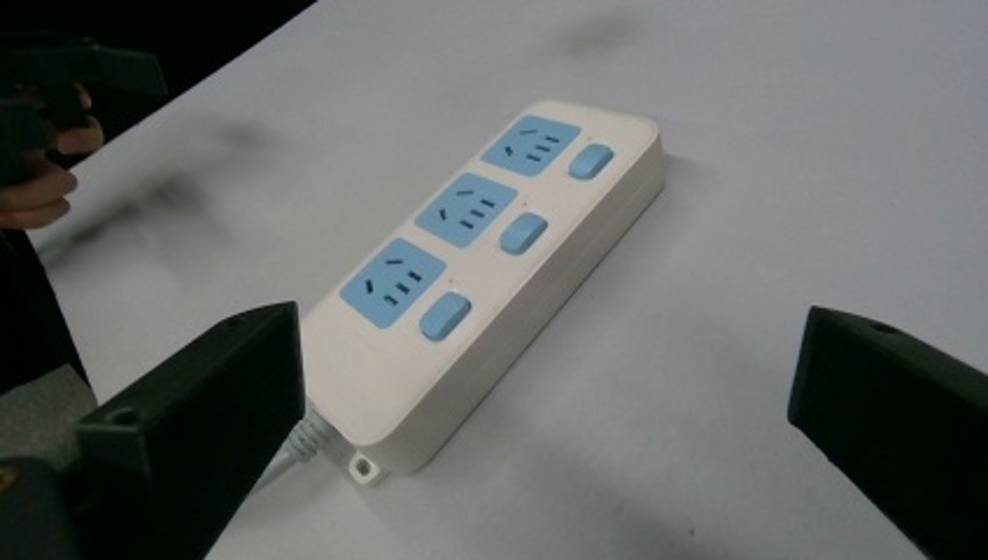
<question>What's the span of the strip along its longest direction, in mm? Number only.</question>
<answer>181</answer>
